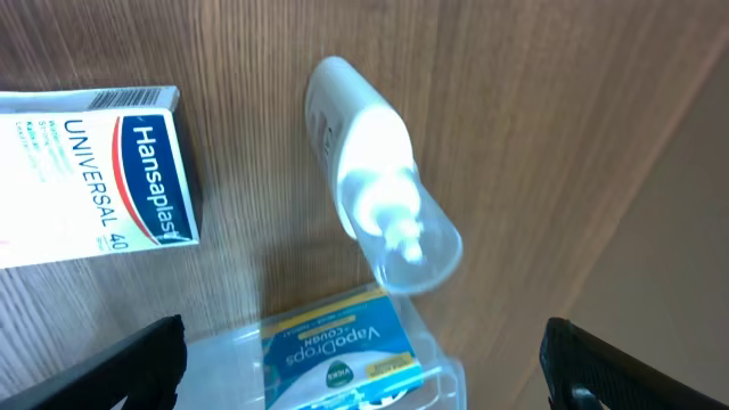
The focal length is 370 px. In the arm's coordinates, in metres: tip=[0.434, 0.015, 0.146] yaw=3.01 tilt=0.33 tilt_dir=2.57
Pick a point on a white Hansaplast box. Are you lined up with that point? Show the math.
White Hansaplast box: at (95, 193)
Spot straight below the gripper: (284, 117)
Error right in the picture ≈ -0.096 m
Error up in the picture ≈ -0.013 m
Picture right, in the arm's axes = (cos(yaw), sin(yaw)) = (cos(3.01), sin(3.01)) = (-0.991, 0.131)
Picture up, in the arm's axes = (-sin(yaw), cos(yaw)) = (-0.131, -0.991)
Move = error right * picture right + error up * picture up = -0.096 * (-0.991, 0.131) + (-0.013) * (-0.131, -0.991) = (0.097, 0.000) m
New position = tip + move = (0.434, 0.015) + (0.097, 0.000) = (0.531, 0.015) m
Length of the move = sqrt(0.097^2 + 0.000^2) = 0.097 m
Lined up (within 0.02 m)? 0.097 >= 0.02, so no
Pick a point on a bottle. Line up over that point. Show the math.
Bottle: at (393, 218)
Spot straight below the gripper: (284, 117)
Error right in the picture ≈ 0.022 m
Error up in the picture ≈ 0.010 m (as if seen from straight overhead; perspective puts the point's pixel below the landing spot)
Picture right, in the arm's axes = (cos(yaw), sin(yaw)) = (cos(3.01), sin(3.01)) = (-0.991, 0.131)
Picture up, in the arm's axes = (-sin(yaw), cos(yaw)) = (-0.131, -0.991)
Move = error right * picture right + error up * picture up = 0.022 * (-0.991, 0.131) + 0.010 * (-0.131, -0.991) = (-0.023, -0.007) m
New position = tip + move = (0.434, 0.015) + (-0.023, -0.007) = (0.411, 0.008) m
Length of the move = sqrt((-0.023)^2 + (-0.007)^2) = 0.024 m
Lined up before moving (within 0.02 m)? 0.024 >= 0.02, so no
